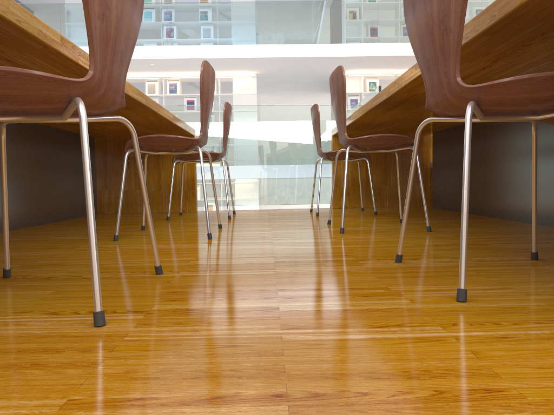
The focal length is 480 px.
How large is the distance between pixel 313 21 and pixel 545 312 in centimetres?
825

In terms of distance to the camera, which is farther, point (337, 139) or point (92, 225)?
point (337, 139)

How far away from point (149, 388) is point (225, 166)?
10.5 feet

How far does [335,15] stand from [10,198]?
719 cm

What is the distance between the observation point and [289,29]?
829cm

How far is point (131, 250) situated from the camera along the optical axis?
61.3 inches

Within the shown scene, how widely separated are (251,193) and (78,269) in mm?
2500

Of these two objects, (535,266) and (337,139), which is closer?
(535,266)

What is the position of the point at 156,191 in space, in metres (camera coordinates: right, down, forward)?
(-0.88, -0.12, 3.52)

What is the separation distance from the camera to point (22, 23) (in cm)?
104

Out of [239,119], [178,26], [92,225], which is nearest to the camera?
[92,225]

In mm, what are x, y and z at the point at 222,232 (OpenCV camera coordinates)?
(-240, 108, 2099)

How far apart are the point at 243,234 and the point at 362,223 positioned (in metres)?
0.71

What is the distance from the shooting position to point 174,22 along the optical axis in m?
8.25

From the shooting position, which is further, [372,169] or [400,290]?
[372,169]

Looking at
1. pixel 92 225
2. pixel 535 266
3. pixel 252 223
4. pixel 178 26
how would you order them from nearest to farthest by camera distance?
pixel 92 225, pixel 535 266, pixel 252 223, pixel 178 26

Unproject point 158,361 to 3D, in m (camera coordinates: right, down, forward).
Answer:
(-0.15, 0.19, 0.59)

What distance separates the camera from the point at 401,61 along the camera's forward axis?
28.4ft

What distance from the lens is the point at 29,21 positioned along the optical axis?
1.07 m

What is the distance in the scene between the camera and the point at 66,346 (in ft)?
2.13

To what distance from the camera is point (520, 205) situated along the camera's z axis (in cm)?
233

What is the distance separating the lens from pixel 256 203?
12.2ft

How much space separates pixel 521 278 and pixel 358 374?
665 mm
